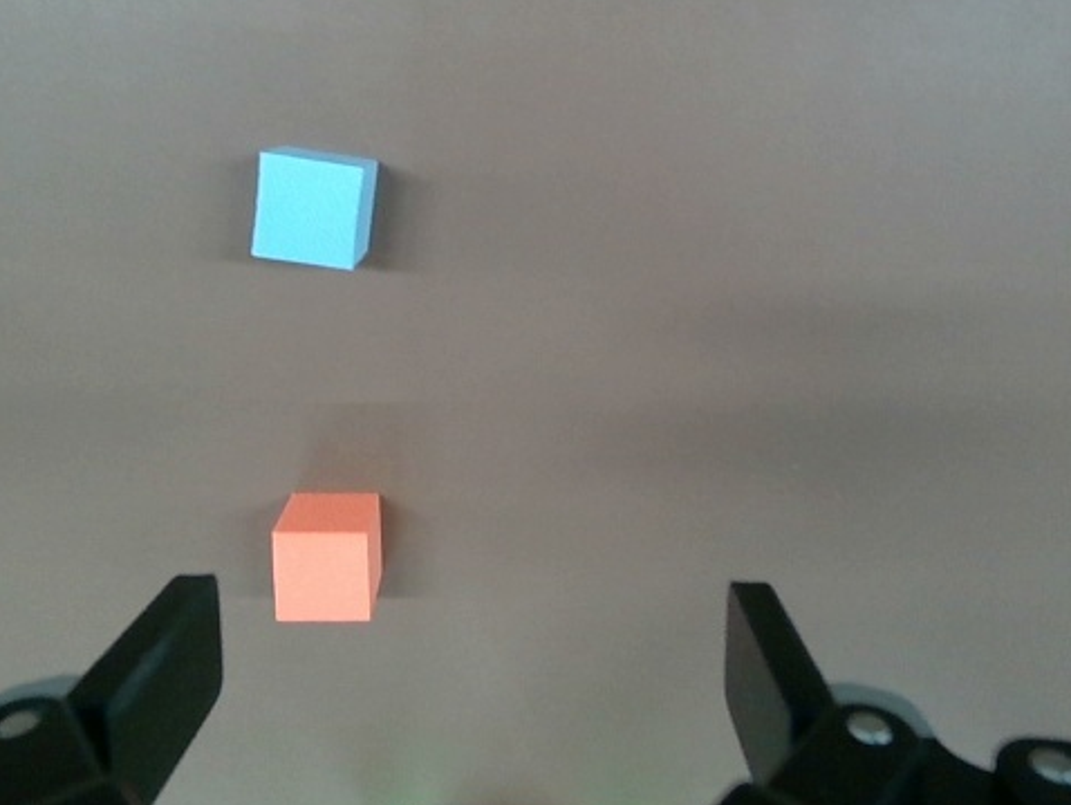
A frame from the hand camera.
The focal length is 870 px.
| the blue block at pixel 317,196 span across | 6.5 cm. |
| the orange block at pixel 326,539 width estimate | 6.6 cm. |
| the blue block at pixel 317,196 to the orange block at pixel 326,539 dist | 21.7 cm. |
